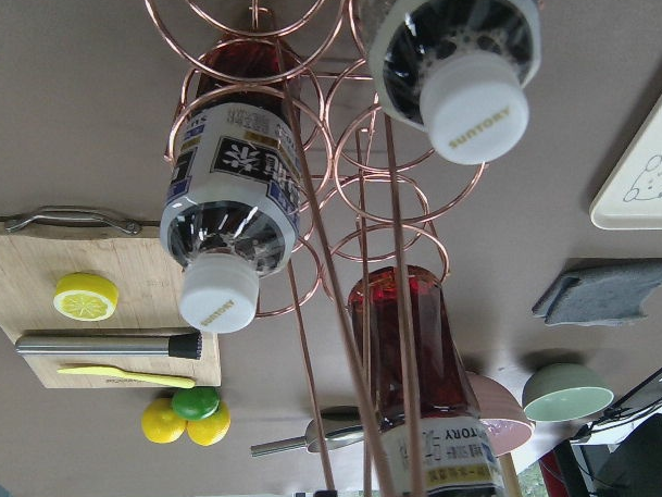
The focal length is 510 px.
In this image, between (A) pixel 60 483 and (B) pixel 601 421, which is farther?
(A) pixel 60 483

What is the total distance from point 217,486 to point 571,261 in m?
0.97

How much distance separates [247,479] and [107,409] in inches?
18.33

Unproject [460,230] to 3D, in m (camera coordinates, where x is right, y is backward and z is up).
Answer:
(0.132, -0.514, 0.019)

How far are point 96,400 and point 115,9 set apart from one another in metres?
0.63

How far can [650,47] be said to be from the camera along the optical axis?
1.204ft

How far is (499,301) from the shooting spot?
628mm

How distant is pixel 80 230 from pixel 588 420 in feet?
3.18

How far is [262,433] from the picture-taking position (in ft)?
3.03

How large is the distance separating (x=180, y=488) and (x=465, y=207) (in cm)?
102.1

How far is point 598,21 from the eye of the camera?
348mm

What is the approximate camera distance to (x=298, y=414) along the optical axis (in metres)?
0.87

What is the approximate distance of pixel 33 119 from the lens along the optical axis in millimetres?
383

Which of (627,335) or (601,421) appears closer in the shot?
(627,335)

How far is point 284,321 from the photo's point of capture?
628 mm

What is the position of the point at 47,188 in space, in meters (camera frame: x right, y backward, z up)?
(-0.245, -0.439, 0.052)

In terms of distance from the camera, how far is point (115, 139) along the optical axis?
0.40 metres

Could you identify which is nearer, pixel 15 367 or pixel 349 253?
pixel 349 253

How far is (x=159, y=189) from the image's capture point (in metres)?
0.45

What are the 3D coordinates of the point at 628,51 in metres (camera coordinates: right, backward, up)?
(0.219, -0.369, 0.145)

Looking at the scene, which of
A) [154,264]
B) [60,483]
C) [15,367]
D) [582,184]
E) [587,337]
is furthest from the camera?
[60,483]

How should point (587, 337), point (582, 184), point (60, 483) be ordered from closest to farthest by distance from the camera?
point (582, 184)
point (587, 337)
point (60, 483)

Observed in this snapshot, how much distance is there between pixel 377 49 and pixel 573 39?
230mm
